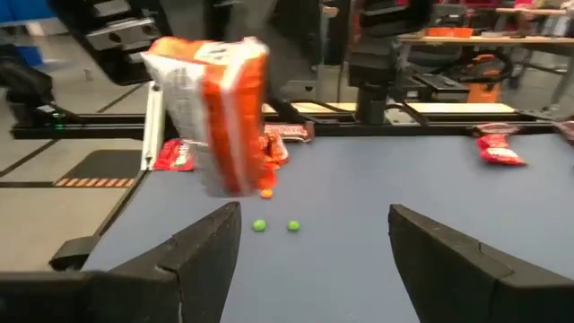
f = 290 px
Prompt: What distance is point <328, 273> from the camera at in inches? Roughly is fine. Don't use digits.
Response: eleven inches

Prompt: Could you estimate how far point <486, 13> is from the camera in inches? Roughly is fine. Don't use digits.
Response: one hundred sixteen inches

Prompt: So how far away from us is the packet at <216, 117> in this picture in inches? Roughly is fine. Don't use digits.
Response: three inches

Prompt: Quick one: depth of point <13, 158> in inches? Roughly is fine. Don't use digits.
Response: eighty-four inches

Prompt: what is distance between the packet at <216, 117> and point <511, 233>
(in inches) Roughly is fine. Don't use digits.
Response: fourteen inches

Prompt: What's the straight distance from point <291, 181> over to point <121, 144> in inches? Roughly is fine. Don't use digits.
Response: ninety-three inches

Prompt: Point <121, 144> or point <511, 233>, farther from camera?
Response: point <121, 144>

